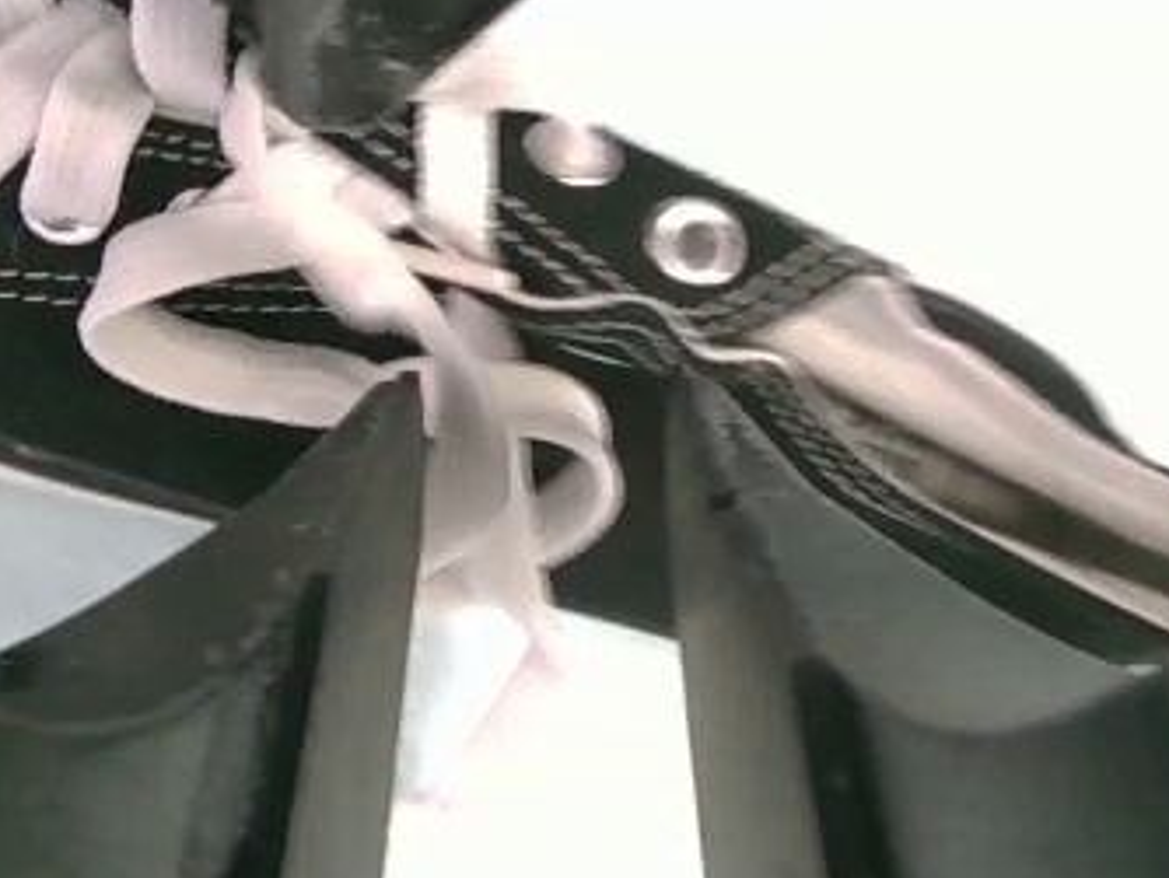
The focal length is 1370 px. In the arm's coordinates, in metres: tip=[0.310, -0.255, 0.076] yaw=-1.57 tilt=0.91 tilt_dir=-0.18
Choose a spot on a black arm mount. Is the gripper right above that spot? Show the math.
Black arm mount: at (1009, 858)
Going straight down, the gripper lands at: (526, 410)
Offset right in the picture ≈ -0.003 m
Offset up in the picture ≈ -0.006 m
Picture right, in the arm's axes = (cos(yaw), sin(yaw)) = (cos(-1.57), sin(-1.57)) = (0.001, -1.000)
Picture up, in the arm's axes = (-sin(yaw), cos(yaw)) = (1.000, 0.001)
Move = offset right × picture right + offset up × picture up = -0.003 × (0.001, -1.000) + (-0.006) × (1.000, 0.001) = (-0.006, 0.003) m
Target = tip + move = (0.310, -0.255) + (-0.006, 0.003) = (0.304, -0.252) m
Length of the move = √((-0.006)² + 0.003²) = 0.007 m
Lined up (within 0.02 m)? 0.007 < 0.02, so yes
